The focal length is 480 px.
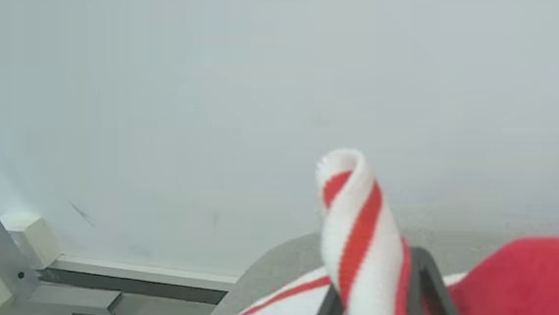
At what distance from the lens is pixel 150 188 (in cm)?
74.0

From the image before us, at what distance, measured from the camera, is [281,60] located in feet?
1.83

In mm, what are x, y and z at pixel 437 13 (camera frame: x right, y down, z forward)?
(153, -141, 461)

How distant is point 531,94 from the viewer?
1.466 ft

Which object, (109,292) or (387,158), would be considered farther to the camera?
(109,292)

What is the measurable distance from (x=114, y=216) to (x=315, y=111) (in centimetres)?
40.4

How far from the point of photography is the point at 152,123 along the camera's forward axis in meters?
0.68

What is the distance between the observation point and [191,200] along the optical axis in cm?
71.7

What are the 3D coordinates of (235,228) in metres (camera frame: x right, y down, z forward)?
(-0.062, 0.103, 0.703)

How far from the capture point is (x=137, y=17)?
619 millimetres

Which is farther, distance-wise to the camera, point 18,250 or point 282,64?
point 18,250

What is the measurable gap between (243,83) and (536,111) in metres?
0.33

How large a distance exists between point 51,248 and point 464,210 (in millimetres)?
701

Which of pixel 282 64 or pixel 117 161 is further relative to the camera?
pixel 117 161

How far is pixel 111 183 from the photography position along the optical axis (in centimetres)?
76.9

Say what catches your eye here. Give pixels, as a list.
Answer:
- striped rolled hem (357, 221)

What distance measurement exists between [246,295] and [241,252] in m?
0.36

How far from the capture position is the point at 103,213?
806 mm
